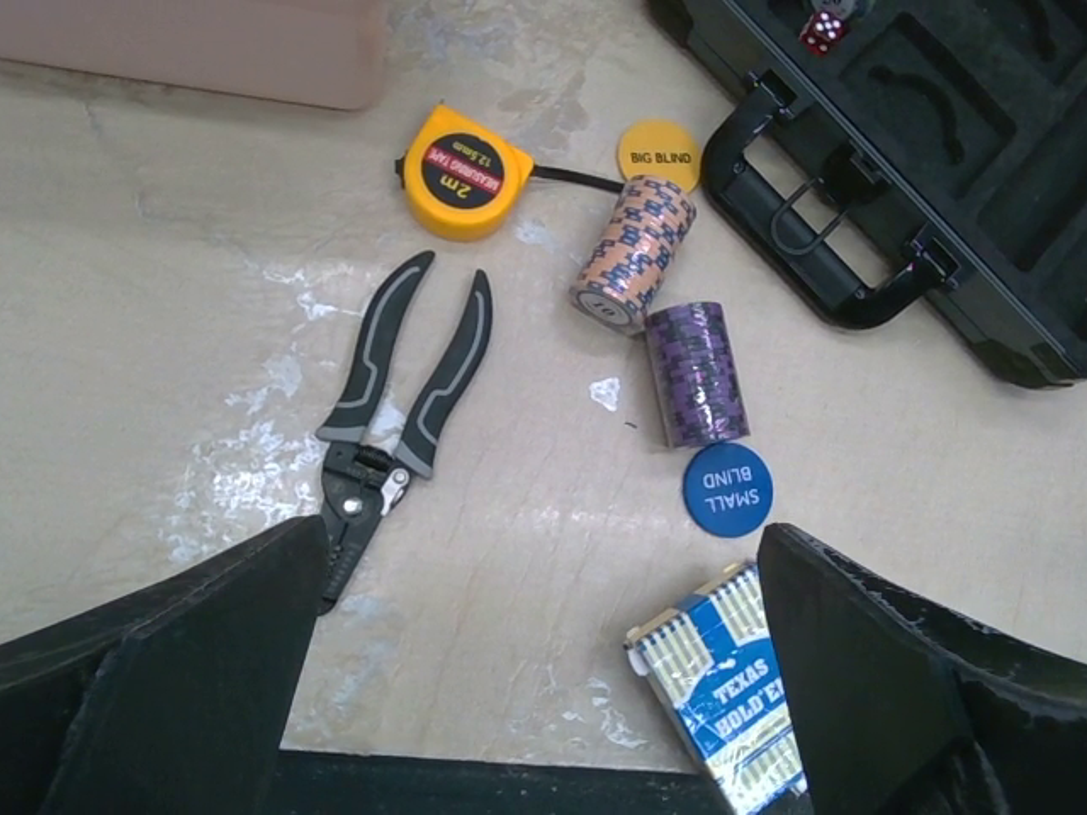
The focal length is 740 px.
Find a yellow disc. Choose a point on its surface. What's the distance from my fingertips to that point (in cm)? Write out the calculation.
Where the fingertips would meet: at (541, 532), depth ≈ 14.8 cm
Yellow disc: at (659, 151), depth ≈ 40.4 cm
Forward = object depth − fingertip depth = 40.4 − 14.8 = 25.6 cm
Right of the fingertips ≈ 5.2 cm
Down from the fingertips ≈ -16.7 cm
Total distance = √(forward² + right² + down²) = √(25.6² + 5.2² + (-16.7)²) = 31.0 cm
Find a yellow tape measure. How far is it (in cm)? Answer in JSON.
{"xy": [466, 170], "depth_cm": 35.8}
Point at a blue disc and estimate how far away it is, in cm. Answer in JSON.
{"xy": [726, 489], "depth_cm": 37.8}
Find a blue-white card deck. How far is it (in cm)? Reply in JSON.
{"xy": [722, 688], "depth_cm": 32.4}
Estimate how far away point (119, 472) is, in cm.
32.0
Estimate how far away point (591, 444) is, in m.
0.371
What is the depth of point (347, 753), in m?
0.322
